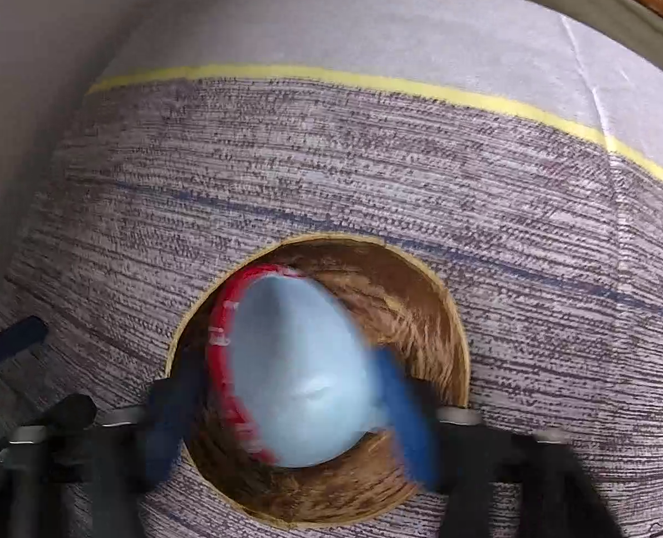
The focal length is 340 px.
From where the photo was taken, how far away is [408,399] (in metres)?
0.089

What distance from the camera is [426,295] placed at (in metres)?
0.110

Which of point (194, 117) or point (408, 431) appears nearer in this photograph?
point (408, 431)

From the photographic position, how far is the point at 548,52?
16.2 cm

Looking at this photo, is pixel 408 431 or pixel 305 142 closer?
pixel 408 431

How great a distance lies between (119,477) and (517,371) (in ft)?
0.480

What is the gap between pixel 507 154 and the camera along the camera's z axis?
0.151 metres

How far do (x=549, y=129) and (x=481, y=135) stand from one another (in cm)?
4.4

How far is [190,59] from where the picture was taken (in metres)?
0.199

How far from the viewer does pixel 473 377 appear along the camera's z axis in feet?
0.430

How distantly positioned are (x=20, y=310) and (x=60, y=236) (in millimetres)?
70

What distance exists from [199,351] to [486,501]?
9.5cm

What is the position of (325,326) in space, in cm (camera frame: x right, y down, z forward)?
(-0.2, 1.9, 11.1)

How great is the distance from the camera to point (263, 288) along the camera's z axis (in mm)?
112

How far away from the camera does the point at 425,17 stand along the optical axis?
0.589ft

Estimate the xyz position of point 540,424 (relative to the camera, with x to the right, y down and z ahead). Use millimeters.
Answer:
(95, 68, 120)
